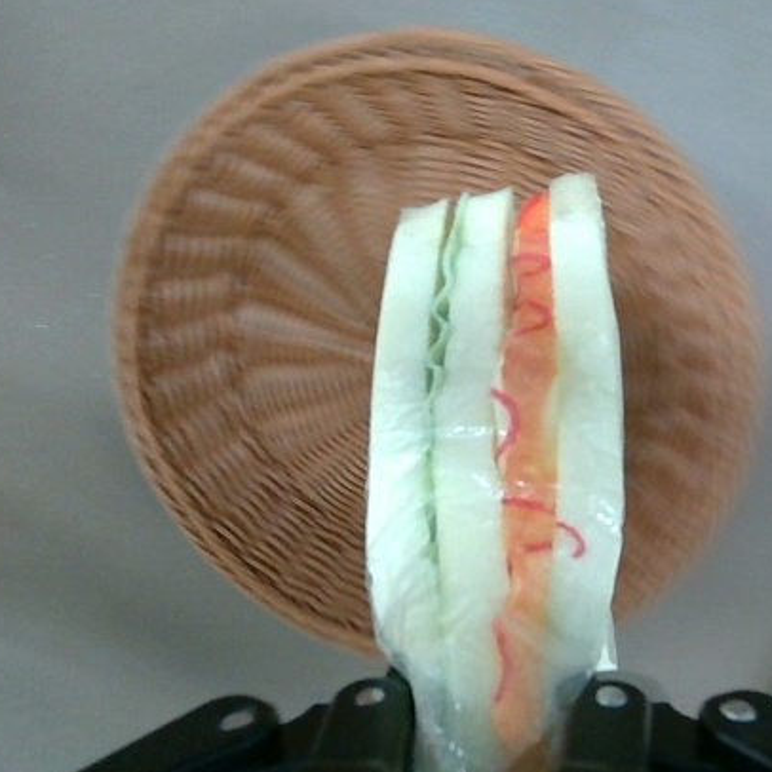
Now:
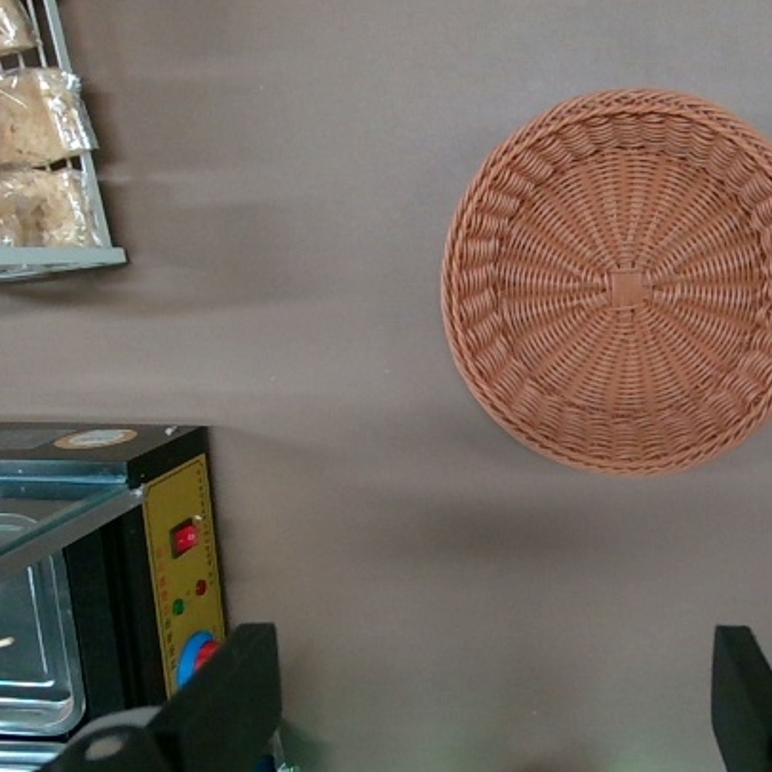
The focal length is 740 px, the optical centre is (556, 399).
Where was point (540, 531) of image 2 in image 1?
[204, 638]
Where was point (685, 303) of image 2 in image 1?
hidden
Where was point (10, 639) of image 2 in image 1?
out of view
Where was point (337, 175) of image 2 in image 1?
out of view
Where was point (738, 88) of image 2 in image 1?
[735, 134]
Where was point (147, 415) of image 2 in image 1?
out of view
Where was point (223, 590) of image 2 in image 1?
out of view
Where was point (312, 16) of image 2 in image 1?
out of view
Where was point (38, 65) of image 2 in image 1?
out of view
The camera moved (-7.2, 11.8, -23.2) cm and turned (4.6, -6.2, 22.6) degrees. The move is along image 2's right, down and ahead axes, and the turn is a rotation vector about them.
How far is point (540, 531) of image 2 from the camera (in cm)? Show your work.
Same point in image 1: (204, 638)
Lens distortion: small
Without the rotation = (204, 638) rotated by (-4.6, 6.2, -22.6) degrees = (413, 797)
Shift in y = 797 - 531 = 266 px
Pixels from centre = 797 - 399 = 398 px
Depth = (focal length · move down - pixels from centre · move ahead) / shift = (740 · 11.8 - 398 · (-23.2)) / 266 = (8732 - (-9233.6)) / 266 = 17965.6 / 266 = 67.5 cm
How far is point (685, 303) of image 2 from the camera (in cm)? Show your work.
Same point in image 1: hidden, so can't triangulate
Depth ≈ 60.6 cm
